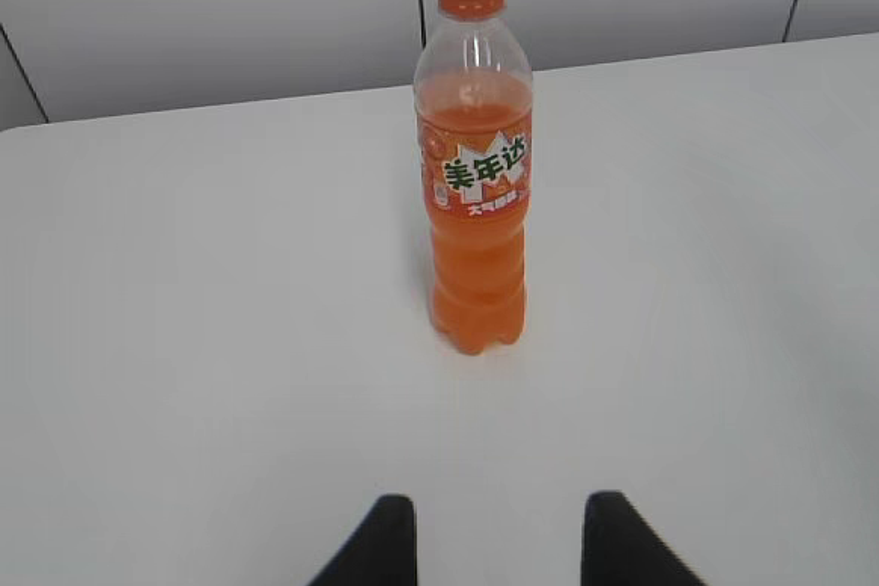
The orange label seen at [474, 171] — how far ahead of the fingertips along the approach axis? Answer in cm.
~28 cm
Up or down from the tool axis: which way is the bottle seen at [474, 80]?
up
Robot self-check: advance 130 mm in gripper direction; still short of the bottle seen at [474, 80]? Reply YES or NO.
YES
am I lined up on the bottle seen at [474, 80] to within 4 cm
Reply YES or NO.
NO
